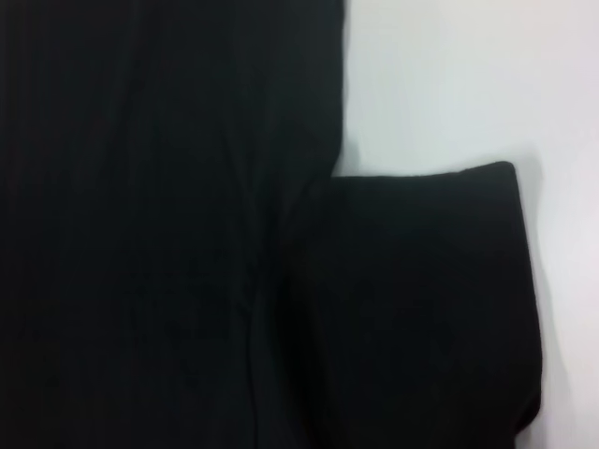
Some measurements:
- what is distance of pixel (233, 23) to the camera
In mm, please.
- approximately 296 mm
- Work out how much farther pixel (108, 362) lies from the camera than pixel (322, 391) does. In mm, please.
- approximately 62 mm
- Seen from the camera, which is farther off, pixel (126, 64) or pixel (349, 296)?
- pixel (126, 64)
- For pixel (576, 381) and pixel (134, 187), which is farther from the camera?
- pixel (134, 187)
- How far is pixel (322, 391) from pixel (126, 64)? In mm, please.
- approximately 219 mm
